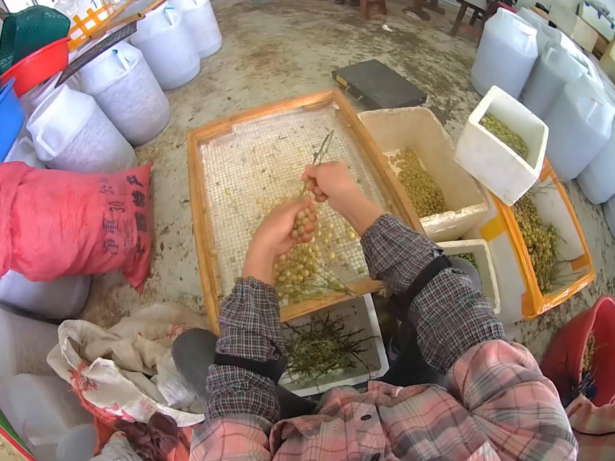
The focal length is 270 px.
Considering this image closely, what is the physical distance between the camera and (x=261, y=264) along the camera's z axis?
0.393 m

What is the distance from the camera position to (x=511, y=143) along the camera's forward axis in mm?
699

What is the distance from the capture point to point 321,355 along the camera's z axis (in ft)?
2.259

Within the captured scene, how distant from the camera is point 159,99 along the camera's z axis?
1195mm

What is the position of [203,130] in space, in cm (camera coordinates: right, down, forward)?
(-30.0, -29.6, 70.8)

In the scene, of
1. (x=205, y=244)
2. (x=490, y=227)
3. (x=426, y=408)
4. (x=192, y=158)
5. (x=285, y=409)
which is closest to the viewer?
(x=426, y=408)

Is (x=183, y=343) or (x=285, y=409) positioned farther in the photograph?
(x=285, y=409)

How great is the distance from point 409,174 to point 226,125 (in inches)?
29.42

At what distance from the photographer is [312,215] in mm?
453

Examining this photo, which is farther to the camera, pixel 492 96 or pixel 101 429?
pixel 492 96

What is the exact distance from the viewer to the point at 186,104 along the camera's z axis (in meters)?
1.411

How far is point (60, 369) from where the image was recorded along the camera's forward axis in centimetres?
37.5

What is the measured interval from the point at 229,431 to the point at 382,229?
322 mm

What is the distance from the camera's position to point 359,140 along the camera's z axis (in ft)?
2.267

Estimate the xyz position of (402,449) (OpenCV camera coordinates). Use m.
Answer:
(0.092, 0.196, 0.172)

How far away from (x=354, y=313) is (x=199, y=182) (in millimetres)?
621

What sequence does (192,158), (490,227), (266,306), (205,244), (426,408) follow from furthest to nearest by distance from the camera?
(490,227) > (192,158) > (205,244) > (266,306) > (426,408)

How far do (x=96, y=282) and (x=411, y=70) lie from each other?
223.3 cm

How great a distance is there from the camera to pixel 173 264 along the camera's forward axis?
0.996 meters

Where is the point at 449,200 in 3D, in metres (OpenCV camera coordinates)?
(0.571, -0.122, 0.963)

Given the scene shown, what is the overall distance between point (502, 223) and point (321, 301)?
0.651 meters

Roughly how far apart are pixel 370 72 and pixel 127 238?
140.8cm

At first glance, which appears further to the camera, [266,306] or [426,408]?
[266,306]
